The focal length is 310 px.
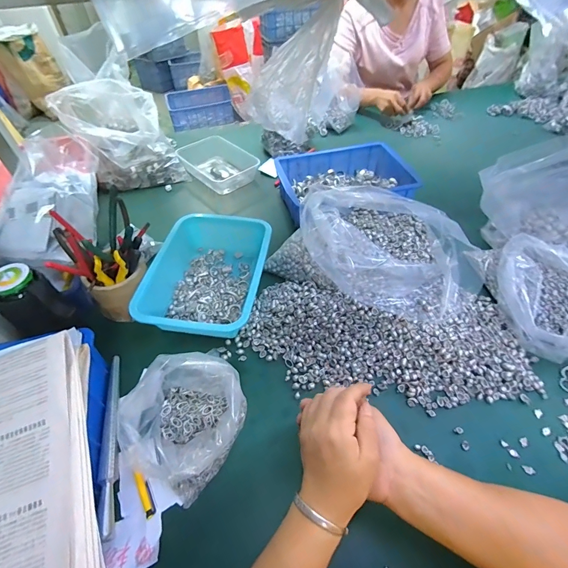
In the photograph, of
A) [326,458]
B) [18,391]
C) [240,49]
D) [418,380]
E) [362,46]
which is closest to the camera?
[326,458]

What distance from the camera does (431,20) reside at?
106.8 centimetres

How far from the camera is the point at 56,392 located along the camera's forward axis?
344 mm

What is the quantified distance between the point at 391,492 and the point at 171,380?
0.320m

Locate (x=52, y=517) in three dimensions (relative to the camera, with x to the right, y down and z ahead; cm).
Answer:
(-21.7, 21.9, 29.1)

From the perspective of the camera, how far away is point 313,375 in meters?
0.484

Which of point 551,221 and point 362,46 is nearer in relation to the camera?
point 551,221

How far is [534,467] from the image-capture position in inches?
15.68

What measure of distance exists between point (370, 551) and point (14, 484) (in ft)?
1.249

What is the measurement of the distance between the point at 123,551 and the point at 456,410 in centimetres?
45.2

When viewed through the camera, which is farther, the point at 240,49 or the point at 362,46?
the point at 240,49

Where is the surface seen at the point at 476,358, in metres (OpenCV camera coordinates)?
(0.290, 0.112, 0.483)

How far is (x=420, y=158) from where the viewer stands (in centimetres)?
91.9

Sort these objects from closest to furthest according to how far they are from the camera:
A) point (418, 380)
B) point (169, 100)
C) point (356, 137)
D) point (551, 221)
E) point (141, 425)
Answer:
point (141, 425) < point (418, 380) < point (551, 221) < point (356, 137) < point (169, 100)

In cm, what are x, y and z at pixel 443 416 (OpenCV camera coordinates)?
(22.1, 18.4, 44.3)

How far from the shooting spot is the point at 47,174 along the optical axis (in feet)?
1.730

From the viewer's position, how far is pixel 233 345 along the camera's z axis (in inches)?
20.53

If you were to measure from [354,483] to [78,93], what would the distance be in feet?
3.080

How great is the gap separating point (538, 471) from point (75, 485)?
528 millimetres

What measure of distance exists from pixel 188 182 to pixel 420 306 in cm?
64.0

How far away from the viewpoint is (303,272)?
57.6 centimetres

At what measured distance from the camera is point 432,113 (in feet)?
3.387

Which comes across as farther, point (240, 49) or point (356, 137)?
point (240, 49)
